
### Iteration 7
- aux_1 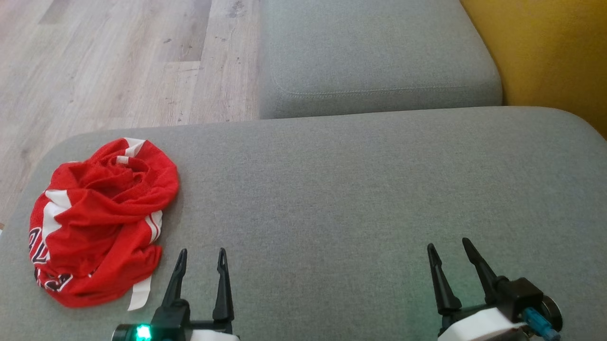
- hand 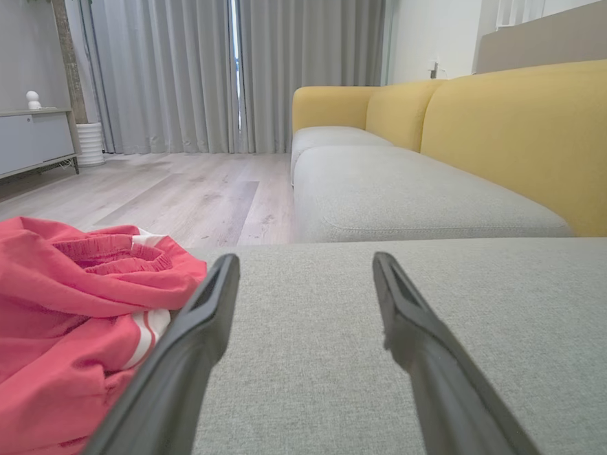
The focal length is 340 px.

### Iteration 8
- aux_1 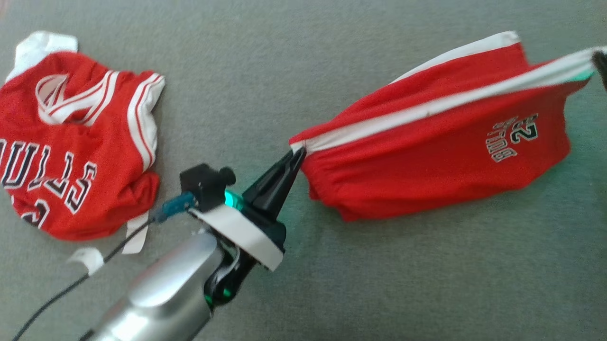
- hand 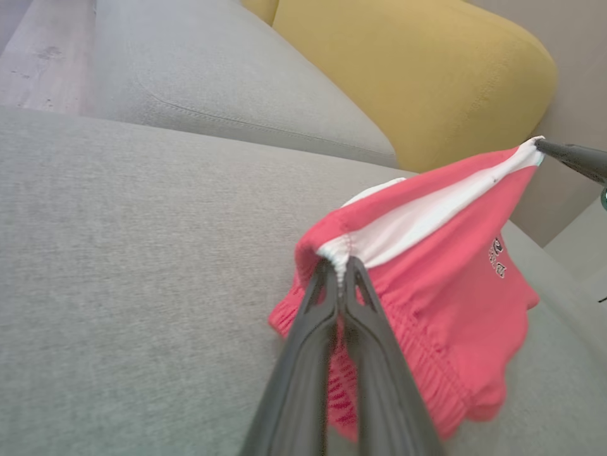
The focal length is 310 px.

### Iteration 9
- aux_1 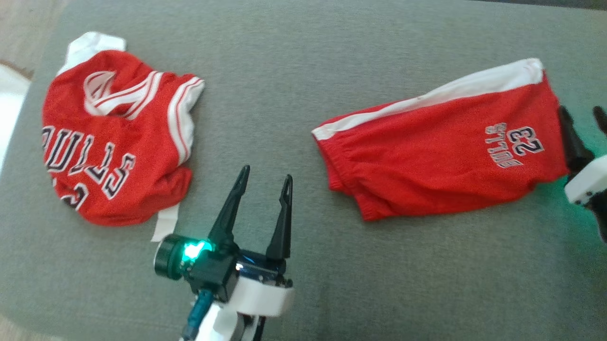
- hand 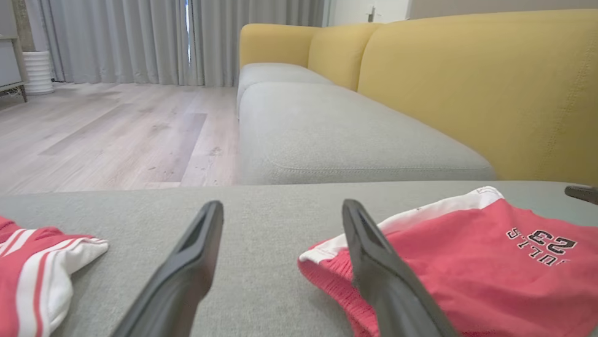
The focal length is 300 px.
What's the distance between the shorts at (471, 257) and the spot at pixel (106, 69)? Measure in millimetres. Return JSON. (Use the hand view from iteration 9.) {"value_mm": 3904}
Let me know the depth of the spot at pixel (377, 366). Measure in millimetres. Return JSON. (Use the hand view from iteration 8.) {"value_mm": 64}
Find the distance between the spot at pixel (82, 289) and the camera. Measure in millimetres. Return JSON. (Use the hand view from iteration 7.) {"value_mm": 230}
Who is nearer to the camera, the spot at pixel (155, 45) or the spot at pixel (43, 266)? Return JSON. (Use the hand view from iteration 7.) {"value": "spot at pixel (43, 266)"}
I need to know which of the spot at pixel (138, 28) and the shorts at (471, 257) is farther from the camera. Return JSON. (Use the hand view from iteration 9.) {"value": "spot at pixel (138, 28)"}
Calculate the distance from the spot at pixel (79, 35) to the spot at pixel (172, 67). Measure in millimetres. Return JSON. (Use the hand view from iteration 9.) {"value_mm": 981}
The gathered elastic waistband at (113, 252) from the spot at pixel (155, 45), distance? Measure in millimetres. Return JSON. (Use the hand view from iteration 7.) {"value_mm": 3768}
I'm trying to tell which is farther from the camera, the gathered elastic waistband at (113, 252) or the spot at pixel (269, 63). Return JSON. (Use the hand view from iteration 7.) {"value": "spot at pixel (269, 63)"}
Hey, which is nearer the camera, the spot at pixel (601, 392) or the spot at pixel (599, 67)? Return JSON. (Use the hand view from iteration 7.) {"value": "spot at pixel (601, 392)"}
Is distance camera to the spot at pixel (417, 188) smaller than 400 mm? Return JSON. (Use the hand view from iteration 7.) {"value": false}
